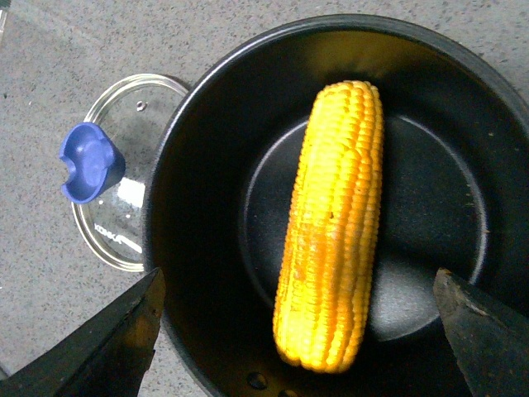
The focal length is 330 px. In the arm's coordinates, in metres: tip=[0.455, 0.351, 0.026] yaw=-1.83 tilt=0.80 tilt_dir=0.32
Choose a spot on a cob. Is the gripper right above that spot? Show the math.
Cob: at (331, 223)
Where the gripper would land: (353, 264)
Error right in the image ≈ -0.009 m
Error up in the image ≈ 0.020 m
Image right, in the arm's axes = (cos(yaw), sin(yaw)) = (cos(-1.83), sin(-1.83)) = (-0.256, -0.967)
Image up, in the arm's axes = (-sin(yaw), cos(yaw)) = (0.967, -0.256)
Move = error right × image right + error up × image up = -0.009 × (-0.256, -0.967) + 0.020 × (0.967, -0.256) = (0.022, 0.004) m
New position = tip + move = (0.455, 0.351) + (0.022, 0.004) = (0.477, 0.355) m
Length of the move = √(0.022² + 0.004²) = 0.022 m
Lined up (within 0.02 m)? 0.022 ≥ 0.02, so no
